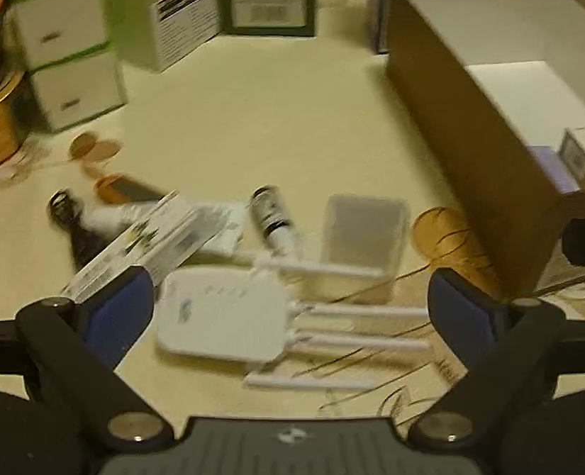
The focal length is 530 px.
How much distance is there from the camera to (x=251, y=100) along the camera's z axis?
1.881ft

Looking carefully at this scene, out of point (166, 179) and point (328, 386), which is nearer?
point (328, 386)

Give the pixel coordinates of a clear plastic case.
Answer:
[365,228]

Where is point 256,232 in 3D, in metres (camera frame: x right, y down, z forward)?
(-0.031, -0.004, 0.450)

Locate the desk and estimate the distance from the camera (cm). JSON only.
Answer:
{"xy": [278, 115], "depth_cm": 55.7}

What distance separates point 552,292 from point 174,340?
0.293 meters

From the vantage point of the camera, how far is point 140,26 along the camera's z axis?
1.890 ft

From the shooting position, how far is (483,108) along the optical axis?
1.266 feet

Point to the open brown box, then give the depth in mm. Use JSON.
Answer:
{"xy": [475, 115], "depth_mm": 402}

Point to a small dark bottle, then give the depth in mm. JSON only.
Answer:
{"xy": [274, 218], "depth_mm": 432}

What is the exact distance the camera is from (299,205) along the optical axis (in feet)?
1.536

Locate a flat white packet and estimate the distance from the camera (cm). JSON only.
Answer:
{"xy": [143, 246], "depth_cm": 37.1}

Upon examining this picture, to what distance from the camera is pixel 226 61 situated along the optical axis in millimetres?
629

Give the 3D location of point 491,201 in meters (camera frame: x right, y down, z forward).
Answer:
(0.159, -0.025, 0.401)

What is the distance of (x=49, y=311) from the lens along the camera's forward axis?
96mm

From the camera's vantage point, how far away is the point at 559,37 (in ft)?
1.926

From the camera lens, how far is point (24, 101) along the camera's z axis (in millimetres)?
500

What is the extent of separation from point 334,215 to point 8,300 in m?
0.278

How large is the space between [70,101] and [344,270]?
0.358 meters

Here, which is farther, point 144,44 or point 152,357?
point 144,44

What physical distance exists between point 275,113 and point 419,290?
259mm

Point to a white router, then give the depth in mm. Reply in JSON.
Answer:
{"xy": [225, 320], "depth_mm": 345}

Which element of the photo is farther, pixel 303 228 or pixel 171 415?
pixel 303 228
